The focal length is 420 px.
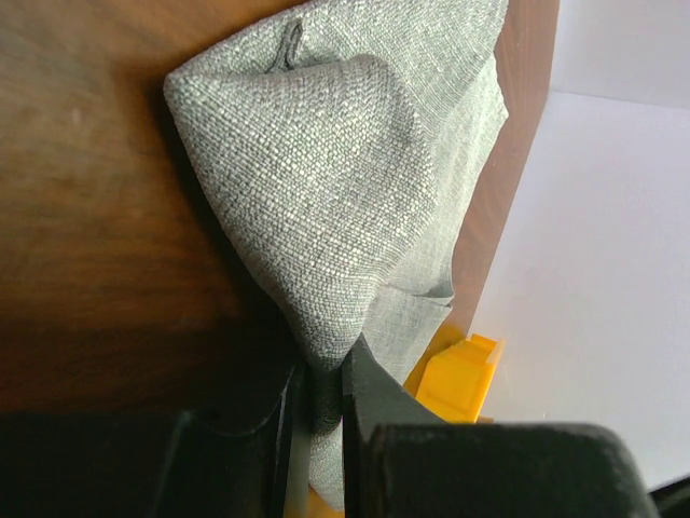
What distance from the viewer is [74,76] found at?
60 mm

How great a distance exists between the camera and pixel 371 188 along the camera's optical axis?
0.09 meters

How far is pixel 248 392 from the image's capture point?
0.09 meters

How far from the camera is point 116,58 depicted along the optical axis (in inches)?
2.56

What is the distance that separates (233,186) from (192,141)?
0.01 m

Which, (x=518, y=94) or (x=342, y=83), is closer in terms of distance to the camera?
(x=342, y=83)

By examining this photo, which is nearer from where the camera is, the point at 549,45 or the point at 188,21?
the point at 188,21

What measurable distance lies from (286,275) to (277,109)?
3.4cm

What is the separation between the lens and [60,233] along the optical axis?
0.215 feet

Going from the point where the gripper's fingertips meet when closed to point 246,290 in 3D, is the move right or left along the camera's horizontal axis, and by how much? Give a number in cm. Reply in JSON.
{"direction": "left", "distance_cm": 2.1}

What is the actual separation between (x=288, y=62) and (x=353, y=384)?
0.237 feet

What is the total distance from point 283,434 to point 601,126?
0.85m

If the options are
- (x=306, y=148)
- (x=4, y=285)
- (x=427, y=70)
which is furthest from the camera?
(x=427, y=70)

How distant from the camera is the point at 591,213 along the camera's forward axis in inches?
29.07

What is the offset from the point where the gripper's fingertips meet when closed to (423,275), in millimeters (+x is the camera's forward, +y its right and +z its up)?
(97, 50, 17)

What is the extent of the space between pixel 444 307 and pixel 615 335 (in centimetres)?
55.4

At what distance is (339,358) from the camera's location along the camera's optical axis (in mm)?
112

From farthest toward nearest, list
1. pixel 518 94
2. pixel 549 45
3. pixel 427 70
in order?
pixel 549 45 → pixel 518 94 → pixel 427 70

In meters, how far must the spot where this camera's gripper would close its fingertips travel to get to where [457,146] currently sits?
0.14

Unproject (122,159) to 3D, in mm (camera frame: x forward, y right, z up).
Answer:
(71, -39, 18)

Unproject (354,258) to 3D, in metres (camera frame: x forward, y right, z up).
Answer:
(0.094, 0.000, 0.001)

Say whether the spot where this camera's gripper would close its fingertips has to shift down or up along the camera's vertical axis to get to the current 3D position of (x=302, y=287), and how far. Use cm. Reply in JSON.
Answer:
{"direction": "up", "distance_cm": 1.9}

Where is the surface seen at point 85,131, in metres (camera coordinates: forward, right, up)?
(0.064, -0.041, 0.020)

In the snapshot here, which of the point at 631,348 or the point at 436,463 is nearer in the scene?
the point at 436,463

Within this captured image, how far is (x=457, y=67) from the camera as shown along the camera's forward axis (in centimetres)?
16.8

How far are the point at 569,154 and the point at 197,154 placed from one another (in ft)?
2.70

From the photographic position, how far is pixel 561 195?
0.76 metres
